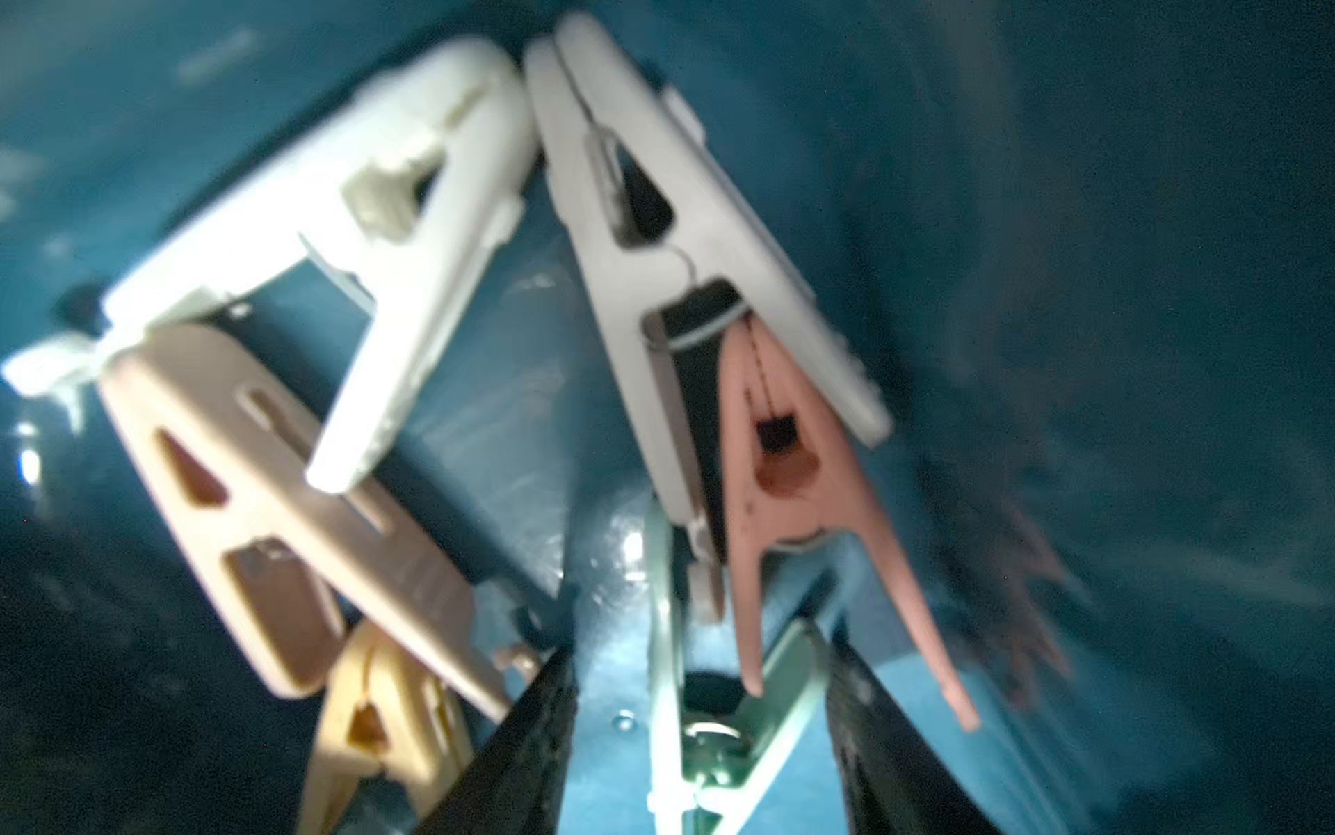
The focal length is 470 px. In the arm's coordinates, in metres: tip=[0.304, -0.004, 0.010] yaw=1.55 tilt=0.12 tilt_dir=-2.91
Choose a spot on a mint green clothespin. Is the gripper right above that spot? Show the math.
Mint green clothespin: pixel (731, 737)
Spot straight below the gripper: (691, 674)
Error right in the image ≈ 0.008 m
Error up in the image ≈ -0.007 m
Image right, in the arm's axes = (cos(yaw), sin(yaw)) = (cos(1.55), sin(1.55)) = (0.021, 1.000)
Image up, in the arm's axes = (-sin(yaw), cos(yaw)) = (-1.000, 0.021)
Move = error right × image right + error up × image up = 0.008 × (0.021, 1.000) + (-0.007) × (-1.000, 0.021) = (0.007, 0.008) m
New position = tip + move = (0.304, -0.004) + (0.007, 0.008) = (0.311, 0.004) m
Length of the move = √(0.007² + 0.008²) = 0.011 m
Lined up (within 0.02 m)? 0.011 < 0.02, so yes
